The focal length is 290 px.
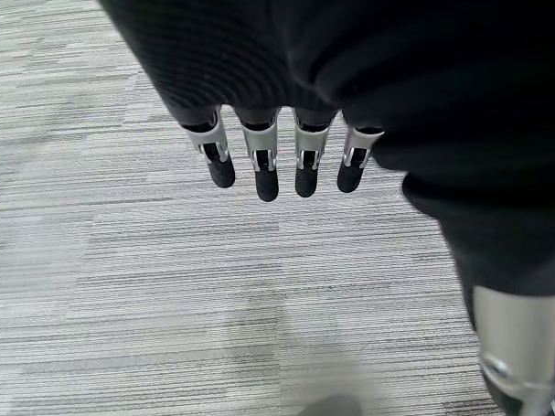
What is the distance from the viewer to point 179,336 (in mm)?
507

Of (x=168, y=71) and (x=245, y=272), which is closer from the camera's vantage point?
(x=168, y=71)

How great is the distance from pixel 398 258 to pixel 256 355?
0.33m

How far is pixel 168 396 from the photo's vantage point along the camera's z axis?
0.46m

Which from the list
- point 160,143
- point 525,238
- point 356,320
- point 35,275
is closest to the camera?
point 525,238

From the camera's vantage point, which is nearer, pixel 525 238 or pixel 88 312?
pixel 525 238

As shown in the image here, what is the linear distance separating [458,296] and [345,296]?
0.695ft

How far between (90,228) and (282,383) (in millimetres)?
520

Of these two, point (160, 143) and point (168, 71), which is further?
point (160, 143)

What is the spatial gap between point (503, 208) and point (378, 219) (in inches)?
22.76

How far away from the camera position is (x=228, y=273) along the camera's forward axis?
564mm

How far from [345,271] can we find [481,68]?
1.752ft

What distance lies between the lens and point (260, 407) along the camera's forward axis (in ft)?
1.45

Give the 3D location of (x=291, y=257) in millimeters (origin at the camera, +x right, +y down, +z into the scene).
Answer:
(28, 101, 576)

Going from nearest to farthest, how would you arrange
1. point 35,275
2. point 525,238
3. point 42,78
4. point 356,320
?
point 525,238 → point 356,320 → point 35,275 → point 42,78

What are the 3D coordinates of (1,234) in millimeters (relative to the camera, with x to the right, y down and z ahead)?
(-607, 60, 642)

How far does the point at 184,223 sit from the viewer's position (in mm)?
633

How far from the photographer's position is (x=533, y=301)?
62 mm

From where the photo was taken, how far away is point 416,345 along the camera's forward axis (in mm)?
480

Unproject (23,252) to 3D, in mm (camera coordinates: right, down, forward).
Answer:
(-537, 96, 615)

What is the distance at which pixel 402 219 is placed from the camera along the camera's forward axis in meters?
0.61

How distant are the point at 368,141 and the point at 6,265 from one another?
30.65 inches

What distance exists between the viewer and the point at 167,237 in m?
0.62
